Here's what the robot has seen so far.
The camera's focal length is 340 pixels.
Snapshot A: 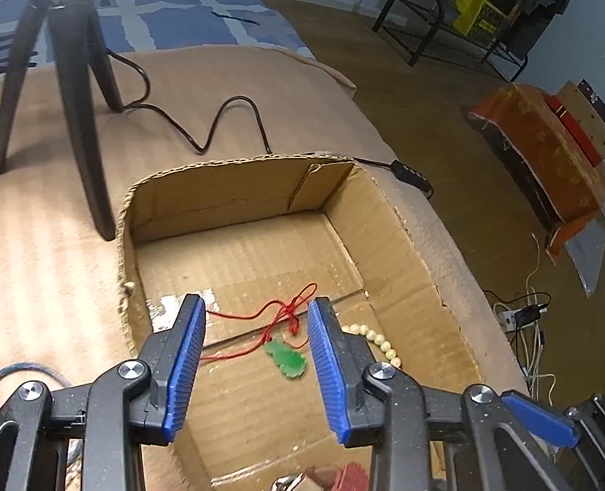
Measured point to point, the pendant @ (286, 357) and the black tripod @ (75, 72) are 209 millimeters apart.
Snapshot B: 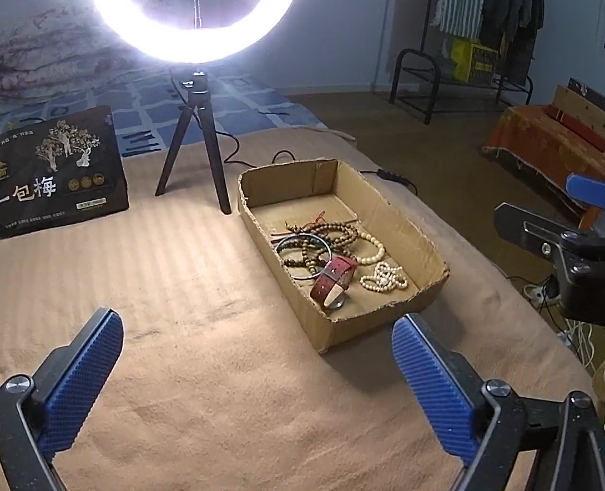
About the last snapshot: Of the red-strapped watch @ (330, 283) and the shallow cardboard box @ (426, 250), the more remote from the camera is the shallow cardboard box.
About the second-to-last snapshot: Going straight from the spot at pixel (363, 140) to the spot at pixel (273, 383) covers 283 millimeters.
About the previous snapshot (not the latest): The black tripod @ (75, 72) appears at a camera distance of 135 millimeters.
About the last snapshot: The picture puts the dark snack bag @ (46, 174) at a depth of 379 millimeters.
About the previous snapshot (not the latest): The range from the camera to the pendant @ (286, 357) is 209 millimeters.
